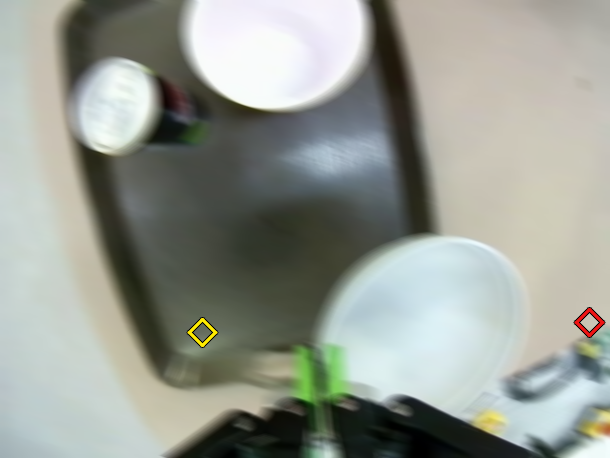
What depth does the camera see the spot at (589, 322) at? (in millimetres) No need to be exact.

443

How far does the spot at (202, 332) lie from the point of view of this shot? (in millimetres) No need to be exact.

325

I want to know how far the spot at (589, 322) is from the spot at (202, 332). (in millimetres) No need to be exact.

626

